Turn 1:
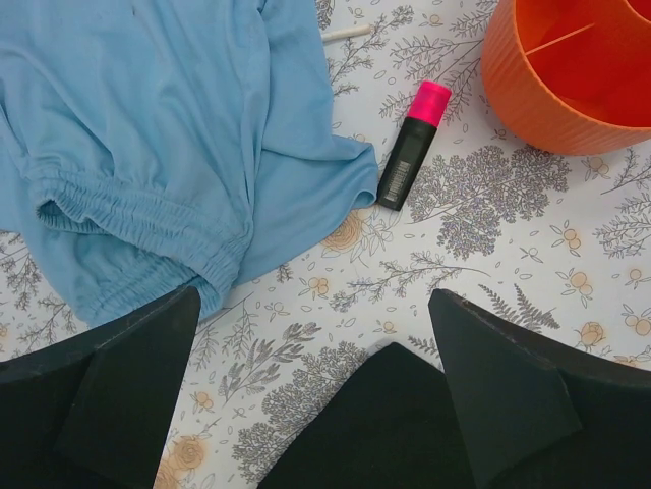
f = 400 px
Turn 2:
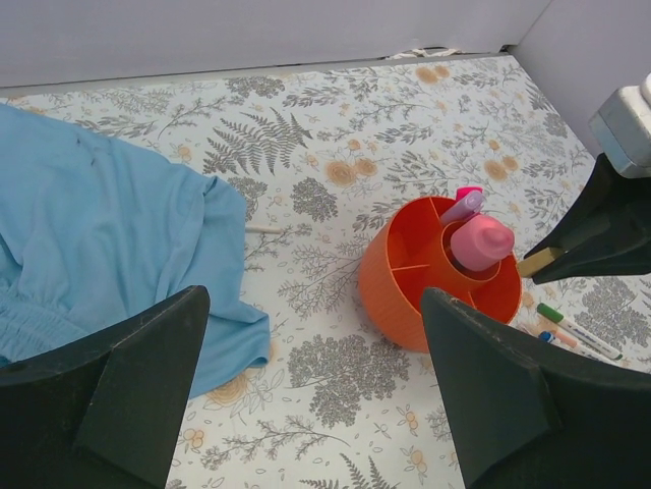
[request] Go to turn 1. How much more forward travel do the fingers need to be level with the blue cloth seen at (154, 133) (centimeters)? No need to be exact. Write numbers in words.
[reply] twenty centimetres
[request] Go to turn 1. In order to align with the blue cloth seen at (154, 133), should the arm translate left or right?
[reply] left
